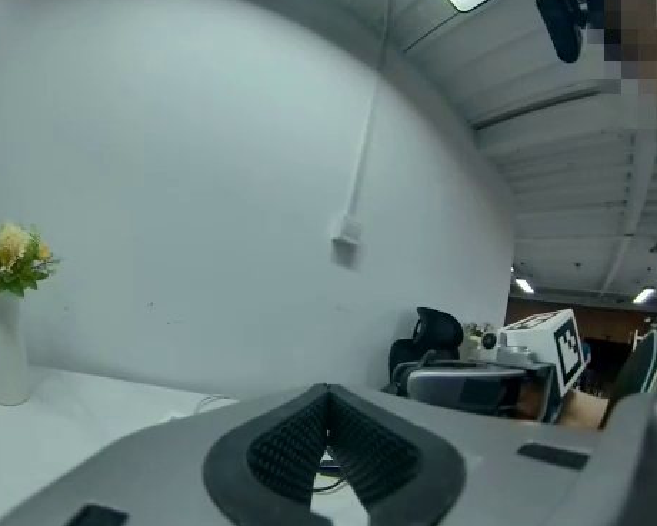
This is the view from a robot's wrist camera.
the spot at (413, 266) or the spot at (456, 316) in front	The spot at (413, 266).
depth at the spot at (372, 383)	82.4 cm.
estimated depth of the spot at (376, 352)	83.3 cm.
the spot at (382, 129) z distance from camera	86.3 cm.
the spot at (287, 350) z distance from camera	64.8 cm.
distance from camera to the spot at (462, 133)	125.2 cm.
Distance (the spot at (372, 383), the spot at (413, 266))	54.9 cm.
